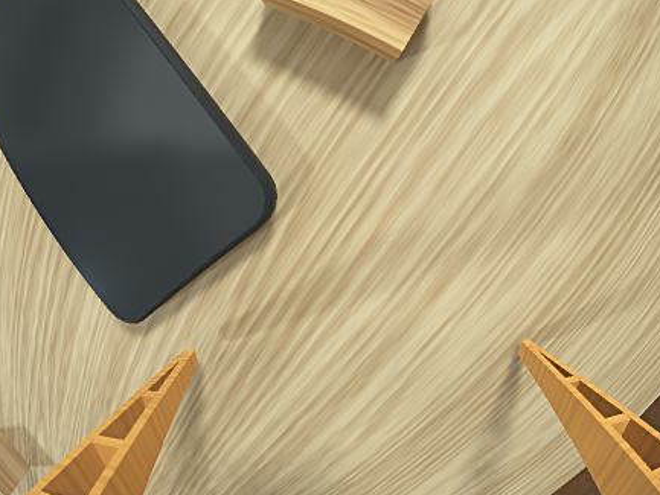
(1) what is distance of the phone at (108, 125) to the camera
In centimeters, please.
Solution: 8.6 centimeters
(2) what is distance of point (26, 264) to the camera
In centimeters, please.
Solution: 10.9 centimeters
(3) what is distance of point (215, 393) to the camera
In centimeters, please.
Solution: 12.1 centimeters
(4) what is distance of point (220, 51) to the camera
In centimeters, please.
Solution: 8.7 centimeters
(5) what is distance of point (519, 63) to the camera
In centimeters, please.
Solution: 8.4 centimeters
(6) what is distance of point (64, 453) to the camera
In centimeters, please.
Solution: 14.6 centimeters
